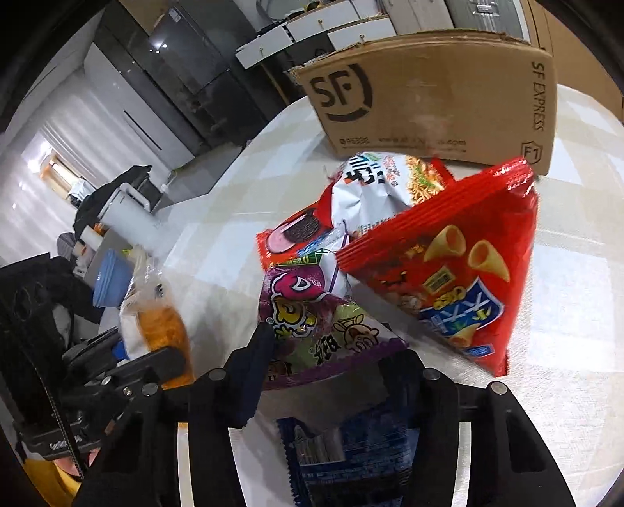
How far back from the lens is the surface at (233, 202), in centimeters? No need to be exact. 30 centimeters
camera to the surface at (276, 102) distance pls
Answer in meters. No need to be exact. 1.63 meters
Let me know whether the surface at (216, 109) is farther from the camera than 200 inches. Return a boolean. False
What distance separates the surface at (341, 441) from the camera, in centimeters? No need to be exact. 10 centimeters
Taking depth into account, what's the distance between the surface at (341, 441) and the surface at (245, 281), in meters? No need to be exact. 0.16 meters
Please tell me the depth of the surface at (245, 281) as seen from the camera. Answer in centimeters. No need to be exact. 22 centimeters
